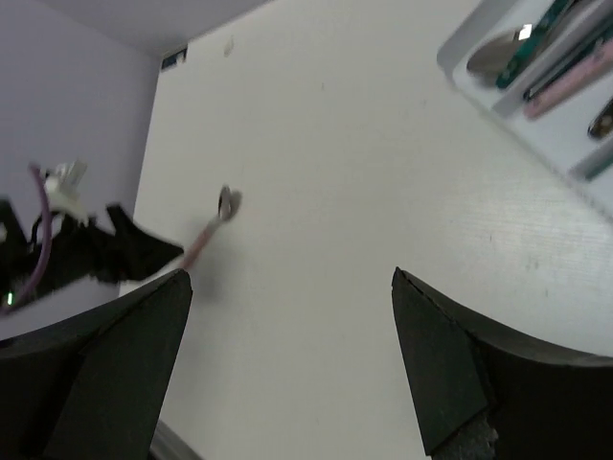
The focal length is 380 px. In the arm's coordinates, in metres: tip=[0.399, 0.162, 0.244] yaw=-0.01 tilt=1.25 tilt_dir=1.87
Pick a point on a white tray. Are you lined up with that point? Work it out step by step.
White tray: pixel (556, 136)
Where the gripper would land if it went straight down: (483, 306)
Offset right in the picture ~ 0.072 m
Offset up in the picture ~ 0.130 m
Picture right, in the arm's axes = (cos(yaw), sin(yaw)) = (cos(-0.01), sin(-0.01)) = (1.000, -0.010)
Picture up, in the arm's axes = (-sin(yaw), cos(yaw)) = (0.010, 1.000)
Move = offset right * picture right + offset up * picture up = 0.072 * (1.000, -0.010) + 0.130 * (0.010, 1.000) = (0.073, 0.129) m
New position = tip + move = (0.399, 0.162) + (0.073, 0.129) = (0.472, 0.291) m
Distance to move = sqrt(0.073**2 + 0.129**2) = 0.148 m
Lined up (within 0.02 m)? 0.148 >= 0.02, so no
